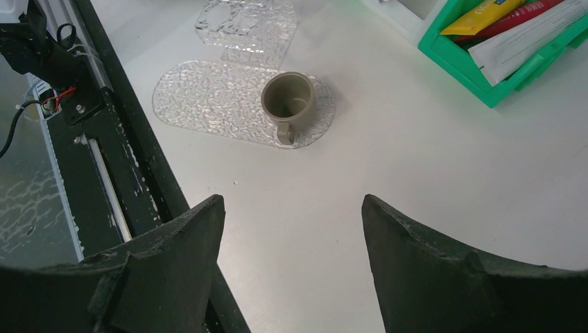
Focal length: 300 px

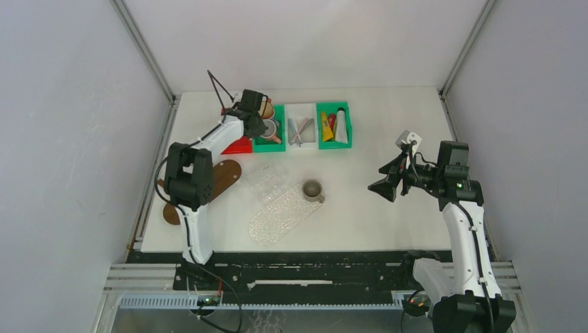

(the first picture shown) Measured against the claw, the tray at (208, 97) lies left.
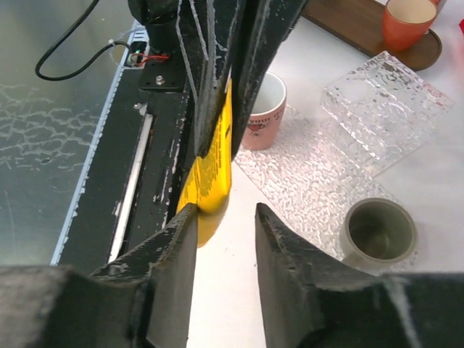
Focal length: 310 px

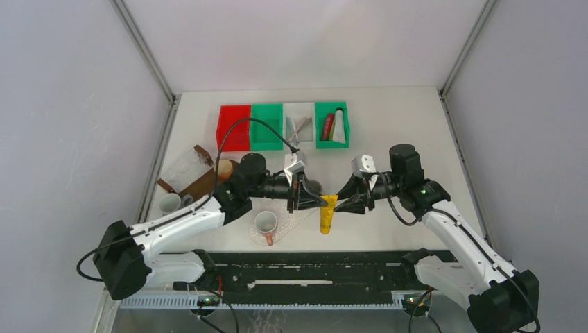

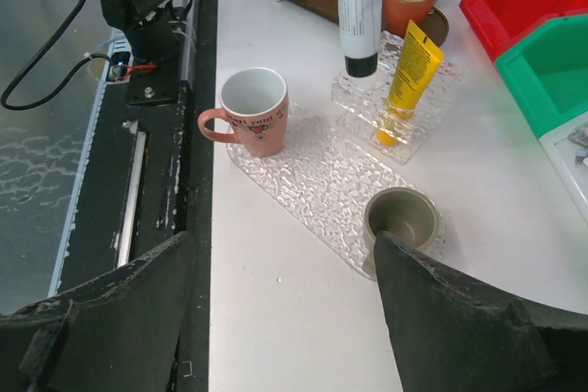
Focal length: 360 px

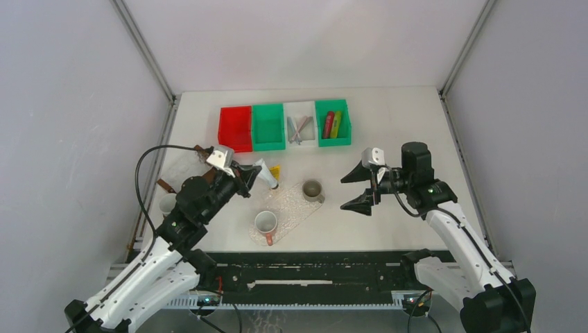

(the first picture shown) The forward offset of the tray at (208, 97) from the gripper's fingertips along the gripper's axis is 288 mm.
